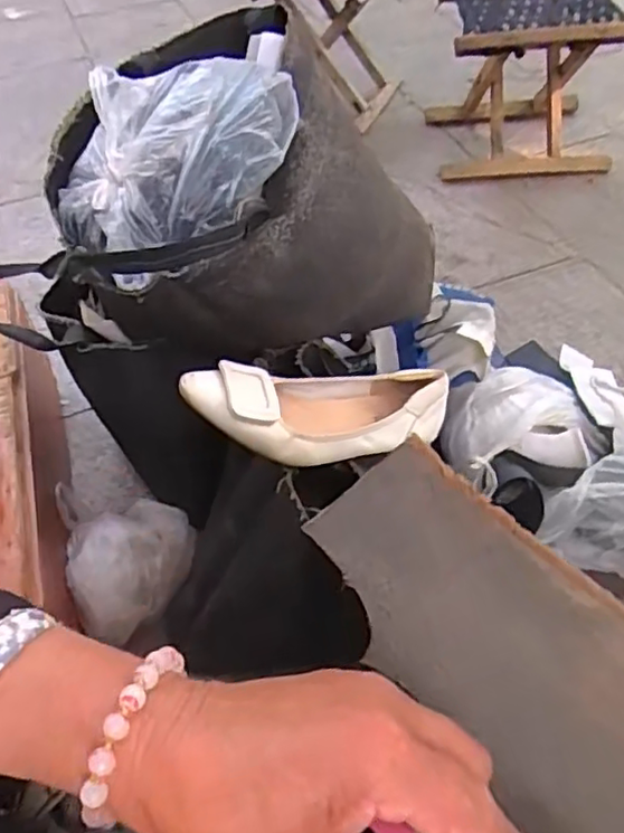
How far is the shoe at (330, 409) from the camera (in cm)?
58.1
